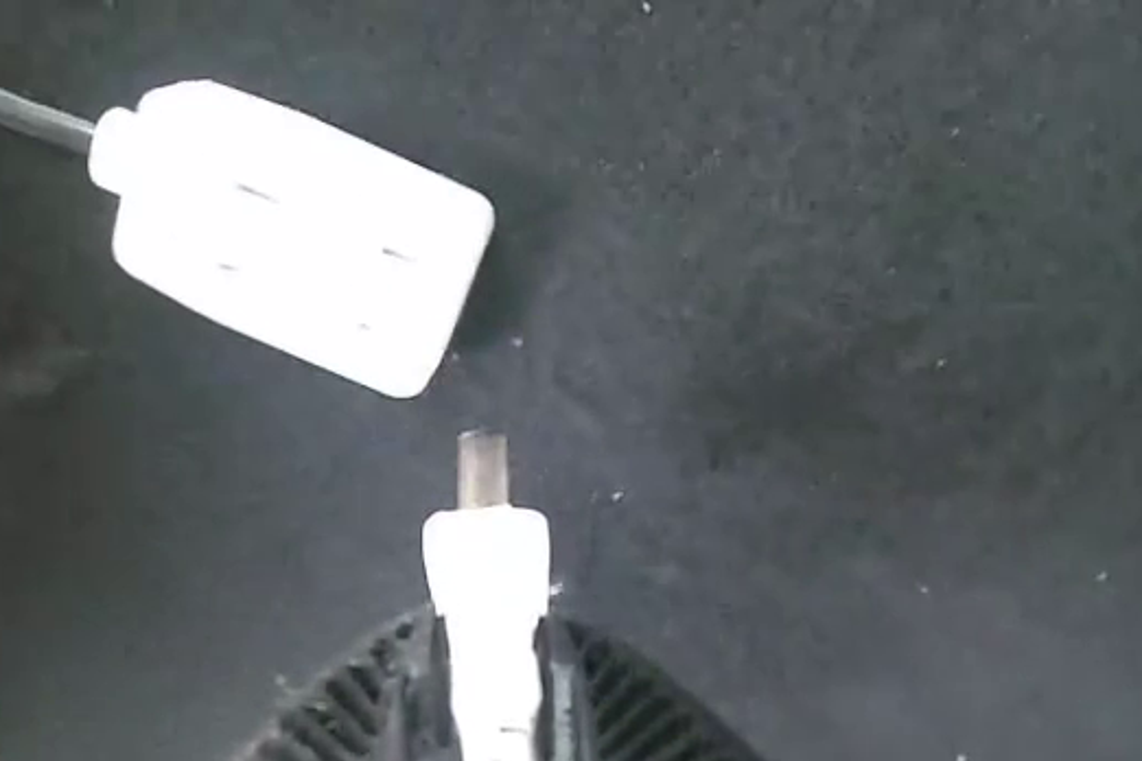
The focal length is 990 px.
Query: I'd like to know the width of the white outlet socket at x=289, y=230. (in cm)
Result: Probably around 3.2 cm.
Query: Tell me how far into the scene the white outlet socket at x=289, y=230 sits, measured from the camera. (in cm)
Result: It's roughly 14.0 cm from the lens.
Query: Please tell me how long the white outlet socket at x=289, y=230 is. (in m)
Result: It comes to about 0.058 m.
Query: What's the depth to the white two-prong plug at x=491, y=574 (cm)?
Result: 12.9 cm, roughly.
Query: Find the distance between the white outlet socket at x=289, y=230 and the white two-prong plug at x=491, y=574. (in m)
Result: roughly 0.057 m
